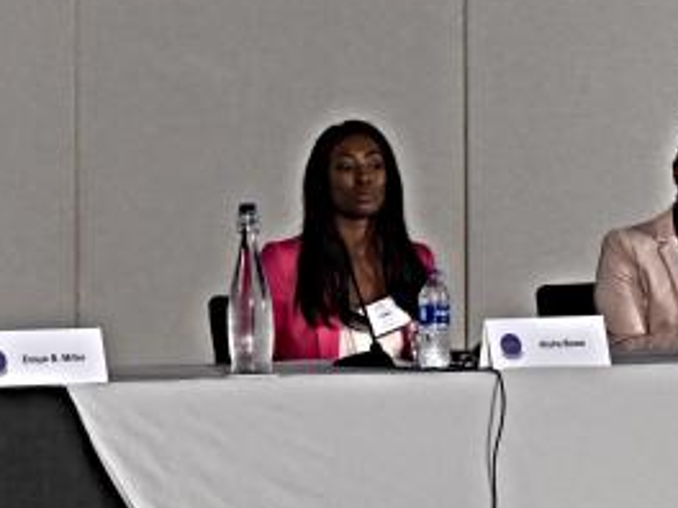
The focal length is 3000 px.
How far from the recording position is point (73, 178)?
22.1ft

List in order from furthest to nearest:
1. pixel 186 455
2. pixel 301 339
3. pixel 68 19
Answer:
pixel 68 19, pixel 301 339, pixel 186 455

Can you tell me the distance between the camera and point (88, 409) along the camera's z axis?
411 cm

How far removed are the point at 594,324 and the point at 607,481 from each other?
0.24m

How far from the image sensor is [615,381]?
14.5 ft

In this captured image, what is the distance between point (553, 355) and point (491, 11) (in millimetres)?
2830

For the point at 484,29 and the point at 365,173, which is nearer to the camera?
the point at 365,173

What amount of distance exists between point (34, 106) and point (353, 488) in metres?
2.60

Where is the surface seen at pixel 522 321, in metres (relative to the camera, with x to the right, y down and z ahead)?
(0.27, 0.10, 4.43)

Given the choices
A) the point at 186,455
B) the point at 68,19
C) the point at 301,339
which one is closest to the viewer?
the point at 186,455

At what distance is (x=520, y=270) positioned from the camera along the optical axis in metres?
7.21

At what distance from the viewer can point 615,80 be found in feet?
23.9

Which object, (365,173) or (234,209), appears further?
(234,209)

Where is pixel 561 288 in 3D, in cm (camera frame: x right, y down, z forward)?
(39, 6, 524)

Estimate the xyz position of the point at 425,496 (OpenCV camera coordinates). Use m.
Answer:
(0.12, 0.35, 4.30)

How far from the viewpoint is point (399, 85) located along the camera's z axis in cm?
705

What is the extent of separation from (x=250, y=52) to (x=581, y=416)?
266 cm

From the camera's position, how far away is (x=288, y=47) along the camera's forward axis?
6.93 metres

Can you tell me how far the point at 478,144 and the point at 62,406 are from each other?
314 cm

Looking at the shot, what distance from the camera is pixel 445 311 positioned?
4.42 metres

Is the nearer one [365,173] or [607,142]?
[365,173]

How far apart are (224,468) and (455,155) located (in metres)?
3.03

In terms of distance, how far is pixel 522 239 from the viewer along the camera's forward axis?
721 centimetres
